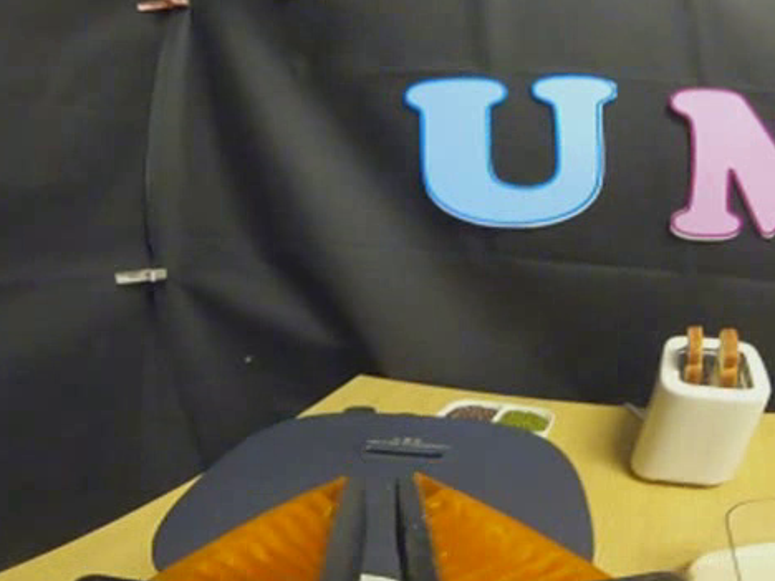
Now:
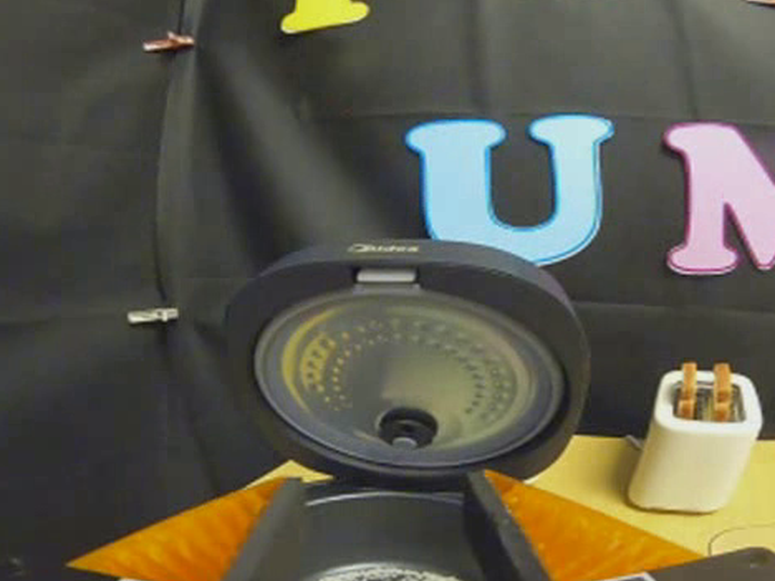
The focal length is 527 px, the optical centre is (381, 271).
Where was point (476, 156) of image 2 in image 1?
[476, 114]
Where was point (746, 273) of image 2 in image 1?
[749, 241]
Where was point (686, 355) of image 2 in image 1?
[691, 319]
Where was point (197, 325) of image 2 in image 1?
[187, 286]
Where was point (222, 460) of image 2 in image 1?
[210, 428]
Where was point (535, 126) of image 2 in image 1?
[538, 86]
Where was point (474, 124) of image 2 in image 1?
[475, 83]
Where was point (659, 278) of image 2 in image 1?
[662, 243]
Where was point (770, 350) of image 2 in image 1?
[774, 319]
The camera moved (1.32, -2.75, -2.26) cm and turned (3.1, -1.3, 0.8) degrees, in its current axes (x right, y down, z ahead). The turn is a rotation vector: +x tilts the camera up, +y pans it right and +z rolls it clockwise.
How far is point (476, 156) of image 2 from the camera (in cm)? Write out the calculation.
Same point in image 1: (476, 114)
Lens distortion: too large to triangulate
Depth by eye: about 84.1 cm
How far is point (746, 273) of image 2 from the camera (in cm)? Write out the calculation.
Same point in image 1: (749, 241)
Lens distortion: too large to triangulate
Depth by eye: about 70.5 cm
